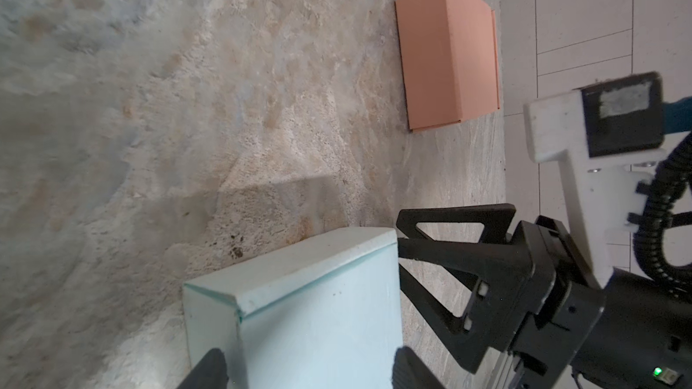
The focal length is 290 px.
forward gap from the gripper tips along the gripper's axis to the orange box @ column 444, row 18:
191 millimetres
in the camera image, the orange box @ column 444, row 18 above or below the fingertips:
above
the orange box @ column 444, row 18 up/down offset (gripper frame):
100 millimetres up
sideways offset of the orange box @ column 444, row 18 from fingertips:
105 millimetres to the right
